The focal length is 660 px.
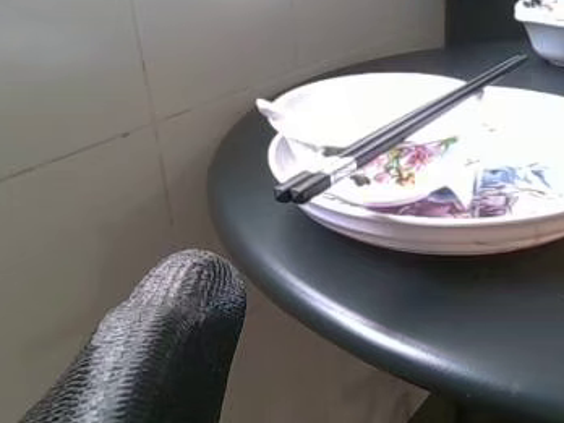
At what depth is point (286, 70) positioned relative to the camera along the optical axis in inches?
26.39

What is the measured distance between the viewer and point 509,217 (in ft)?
0.959

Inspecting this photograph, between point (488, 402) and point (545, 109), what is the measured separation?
0.819 ft

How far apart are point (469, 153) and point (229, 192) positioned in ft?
0.528

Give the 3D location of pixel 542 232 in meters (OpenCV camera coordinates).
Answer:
(0.124, 0.010, 0.300)

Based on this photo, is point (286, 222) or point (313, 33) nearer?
point (286, 222)

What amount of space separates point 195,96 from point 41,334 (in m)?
0.226

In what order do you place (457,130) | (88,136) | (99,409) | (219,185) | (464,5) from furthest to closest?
1. (464,5)
2. (88,136)
3. (219,185)
4. (457,130)
5. (99,409)

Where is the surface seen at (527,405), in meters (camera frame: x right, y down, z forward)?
(0.095, 0.076, 0.243)

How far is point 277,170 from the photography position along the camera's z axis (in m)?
0.367

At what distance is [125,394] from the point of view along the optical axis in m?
0.068

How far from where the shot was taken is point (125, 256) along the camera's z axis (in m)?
0.556

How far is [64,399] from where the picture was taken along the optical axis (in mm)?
69

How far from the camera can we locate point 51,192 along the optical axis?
0.491 meters

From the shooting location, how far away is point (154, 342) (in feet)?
0.247

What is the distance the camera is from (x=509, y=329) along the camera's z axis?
0.276m

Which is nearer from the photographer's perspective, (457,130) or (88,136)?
(457,130)

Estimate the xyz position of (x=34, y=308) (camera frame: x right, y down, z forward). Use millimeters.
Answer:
(-177, 71, 502)

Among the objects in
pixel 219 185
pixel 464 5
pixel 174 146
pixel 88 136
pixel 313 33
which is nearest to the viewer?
pixel 219 185

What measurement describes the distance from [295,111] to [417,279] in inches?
5.93

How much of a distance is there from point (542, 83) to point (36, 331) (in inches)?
19.52

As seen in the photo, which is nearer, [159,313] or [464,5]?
[159,313]

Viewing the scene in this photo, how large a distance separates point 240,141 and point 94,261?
14.7 cm
